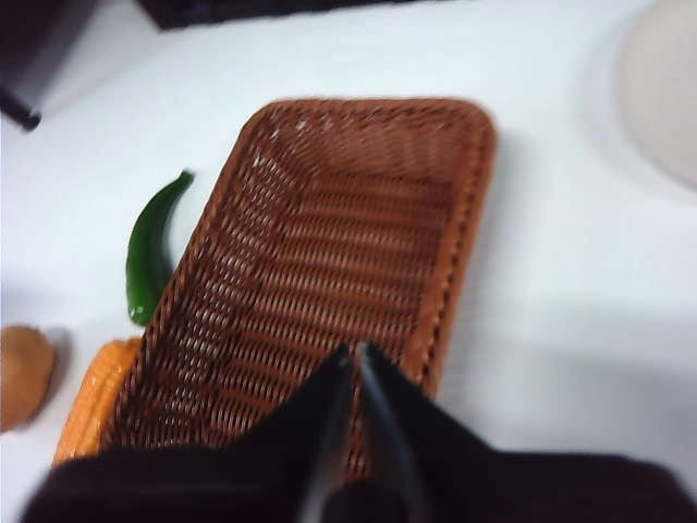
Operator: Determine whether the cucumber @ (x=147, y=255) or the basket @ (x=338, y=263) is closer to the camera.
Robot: The basket.
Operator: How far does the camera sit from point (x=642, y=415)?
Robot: 26.8 centimeters.
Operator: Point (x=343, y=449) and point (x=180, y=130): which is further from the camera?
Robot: Point (x=180, y=130).
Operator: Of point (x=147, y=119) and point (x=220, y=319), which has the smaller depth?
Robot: Point (x=220, y=319).
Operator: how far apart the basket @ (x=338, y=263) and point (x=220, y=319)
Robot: 9.3 centimeters.
